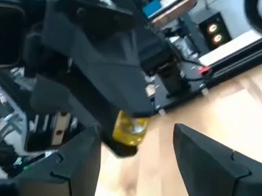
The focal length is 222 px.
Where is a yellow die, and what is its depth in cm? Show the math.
Pixel: (130, 127)
Endpoints: (114, 125), (145, 133)
Apparent span = √((145 - 114)² + (133 - 125)²) = 32 px
Physical span ≈ 1.5 cm
Depth = focal length × physical span / apparent span = 222 × 1.5 / 32 = 10.4 cm
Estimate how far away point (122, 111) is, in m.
0.101
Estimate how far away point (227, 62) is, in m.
0.498
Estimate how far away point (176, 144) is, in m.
0.104
